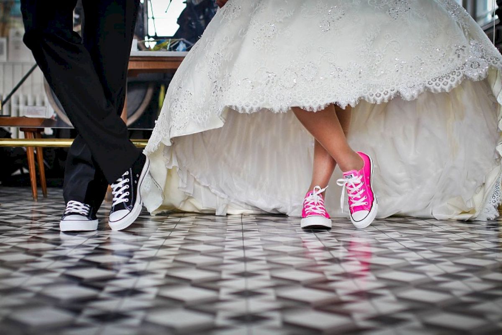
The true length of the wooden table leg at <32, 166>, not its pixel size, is thirty-five centimetres.
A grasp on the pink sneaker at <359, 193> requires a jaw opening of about ten centimetres.
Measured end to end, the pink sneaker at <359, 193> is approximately twenty-four centimetres.
